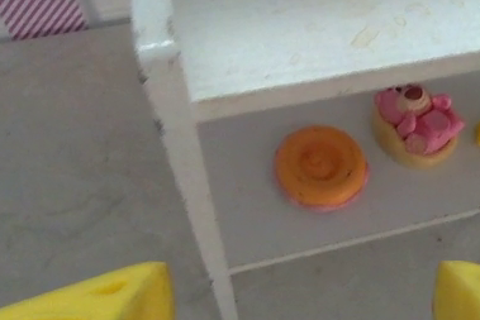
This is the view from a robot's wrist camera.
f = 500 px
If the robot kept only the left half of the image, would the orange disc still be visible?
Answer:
no
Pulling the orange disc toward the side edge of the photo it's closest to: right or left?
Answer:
right
